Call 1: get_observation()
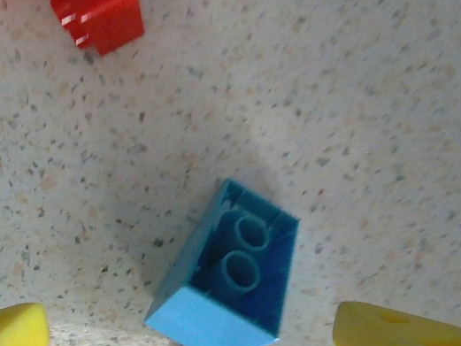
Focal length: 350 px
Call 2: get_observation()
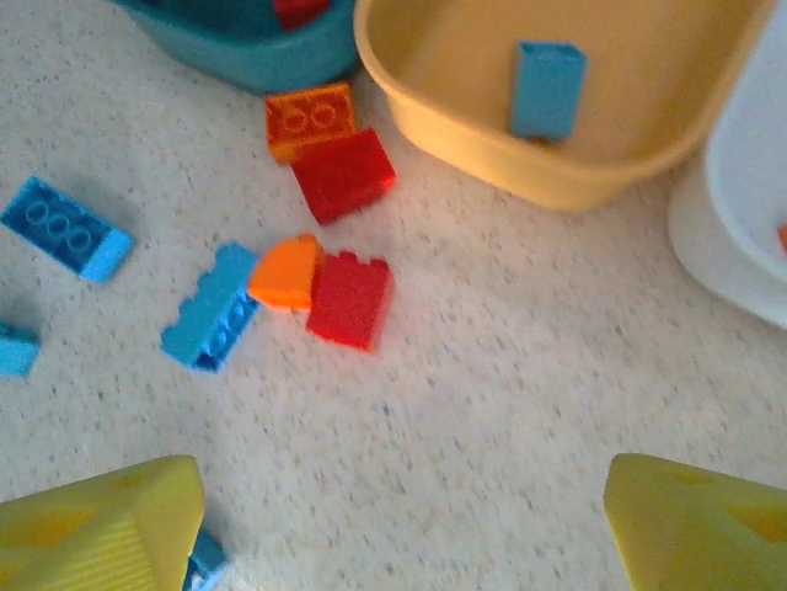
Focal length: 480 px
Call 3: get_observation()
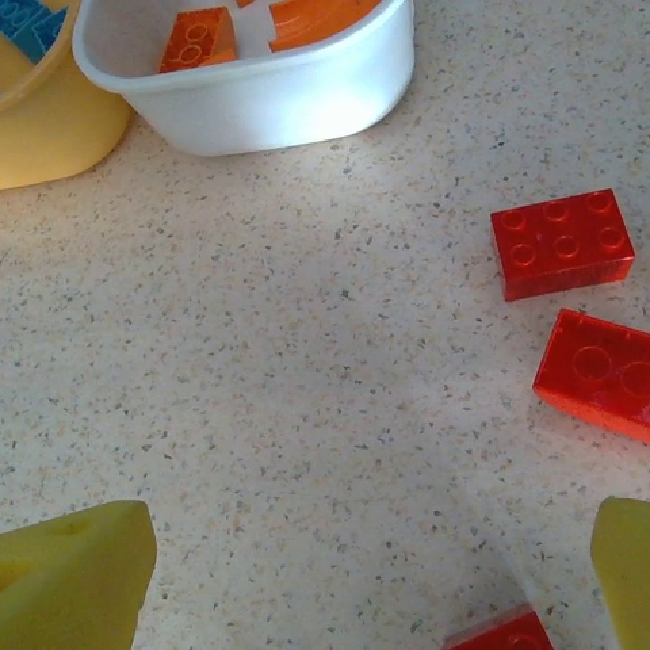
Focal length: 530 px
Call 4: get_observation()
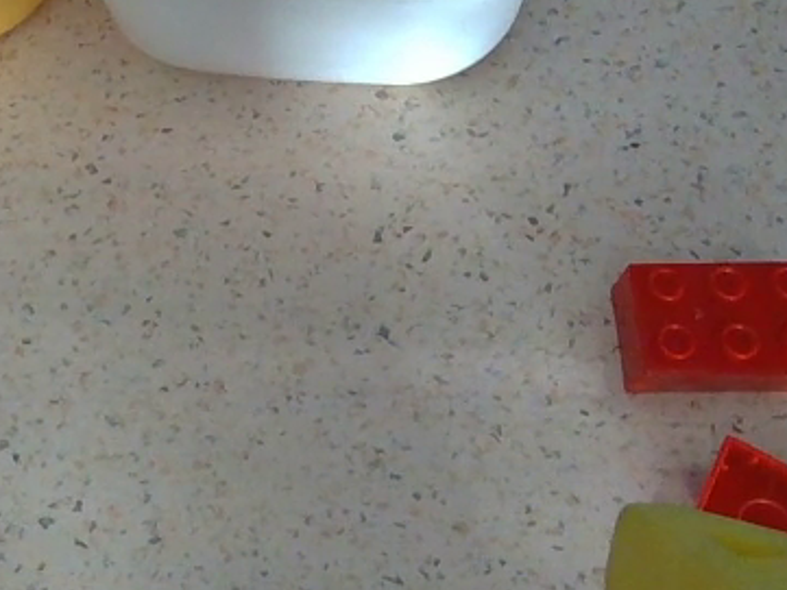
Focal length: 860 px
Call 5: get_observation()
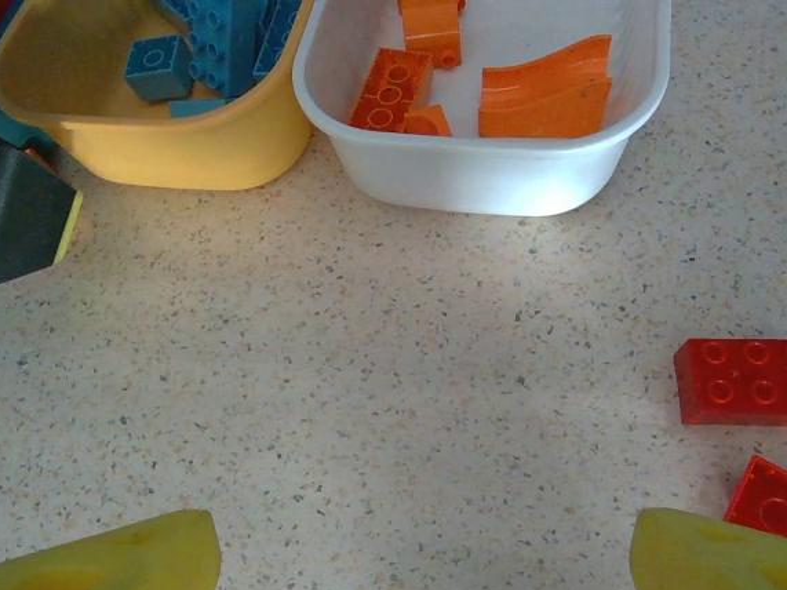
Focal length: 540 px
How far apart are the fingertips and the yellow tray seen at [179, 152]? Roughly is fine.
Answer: 24 cm
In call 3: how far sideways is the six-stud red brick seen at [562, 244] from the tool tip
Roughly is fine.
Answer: 7 cm to the right
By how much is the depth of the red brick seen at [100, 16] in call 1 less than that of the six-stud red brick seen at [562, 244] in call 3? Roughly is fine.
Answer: 10 cm
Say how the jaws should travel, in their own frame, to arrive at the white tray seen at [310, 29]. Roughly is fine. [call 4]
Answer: 1 cm to the right, 2 cm up, 18 cm forward
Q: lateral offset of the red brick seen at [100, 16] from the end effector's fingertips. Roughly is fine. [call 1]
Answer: 3 cm to the left
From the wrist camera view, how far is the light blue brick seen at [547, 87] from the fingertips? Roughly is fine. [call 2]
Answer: 21 cm
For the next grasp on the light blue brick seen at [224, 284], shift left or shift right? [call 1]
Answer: right
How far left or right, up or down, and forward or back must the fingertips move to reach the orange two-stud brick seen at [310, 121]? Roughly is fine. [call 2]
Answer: 5 cm to the left, 4 cm up, 21 cm forward
